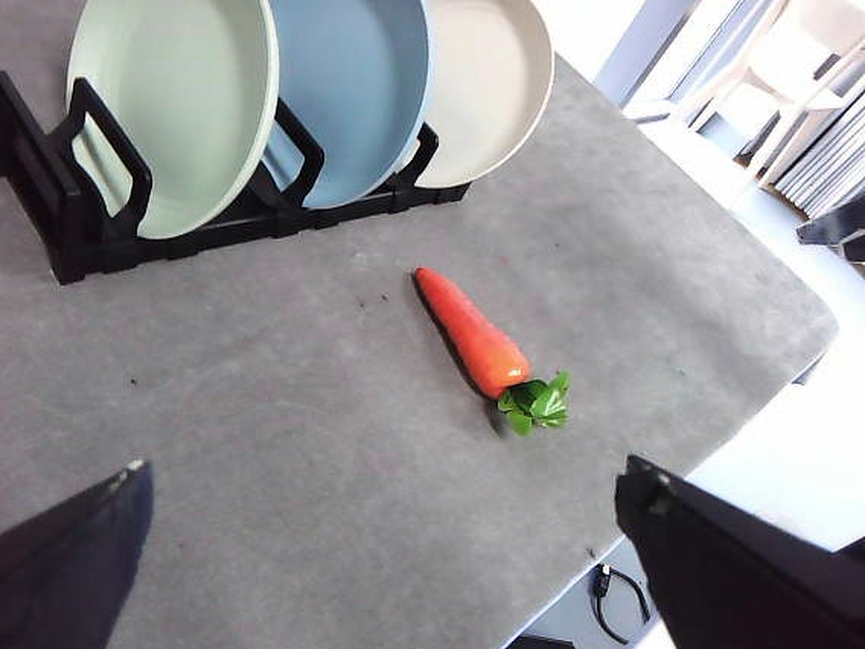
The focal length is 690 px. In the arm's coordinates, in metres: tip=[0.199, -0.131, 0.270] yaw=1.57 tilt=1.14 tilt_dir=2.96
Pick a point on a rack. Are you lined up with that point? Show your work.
Rack: pixel (58, 204)
Spot straight below the gripper: below the picture
Error right in the picture ~ -0.138 m
Error up in the picture ~ 0.279 m
Picture right, in the arm's axes = (cos(yaw), sin(yaw)) = (cos(1.57), sin(1.57)) = (0.001, 1.000)
Picture up, in the arm's axes = (-sin(yaw), cos(yaw)) = (-1.000, 0.001)
Move = error right * picture right + error up * picture up = -0.138 * (0.001, 1.000) + 0.279 * (-1.000, 0.001) = (-0.279, -0.138) m
Goal = tip + move = (0.199, -0.131) + (-0.279, -0.138) = (-0.080, -0.269) m
Distance to move = sqrt((-0.279)**2 + (-0.138)**2) = 0.311 m
Lined up (within 0.02 m)? 0.311 >= 0.02, so no
